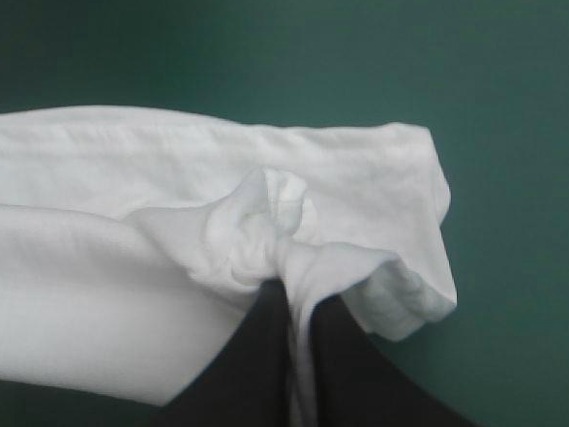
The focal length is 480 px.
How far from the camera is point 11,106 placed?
11.65 inches

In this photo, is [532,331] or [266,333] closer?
[266,333]

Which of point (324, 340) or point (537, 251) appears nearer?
point (324, 340)

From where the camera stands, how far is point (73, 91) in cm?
29.3

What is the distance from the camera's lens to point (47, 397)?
0.278m

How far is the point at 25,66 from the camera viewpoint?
29.7 centimetres

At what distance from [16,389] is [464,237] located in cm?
26.5

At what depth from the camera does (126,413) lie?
271 mm

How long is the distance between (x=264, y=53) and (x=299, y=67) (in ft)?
0.074

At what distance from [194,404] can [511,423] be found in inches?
9.16

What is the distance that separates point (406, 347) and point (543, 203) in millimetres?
105

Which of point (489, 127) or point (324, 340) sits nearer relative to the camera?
point (324, 340)

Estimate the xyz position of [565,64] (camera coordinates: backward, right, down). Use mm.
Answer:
(-259, 154, -82)

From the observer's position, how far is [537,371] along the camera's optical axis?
9.81 inches

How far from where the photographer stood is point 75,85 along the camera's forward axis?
293 millimetres

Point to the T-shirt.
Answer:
[174, 260]

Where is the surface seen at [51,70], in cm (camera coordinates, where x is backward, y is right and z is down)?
(-29.5, -14.4, -8.9)

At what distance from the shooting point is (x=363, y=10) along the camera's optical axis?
27.5 cm
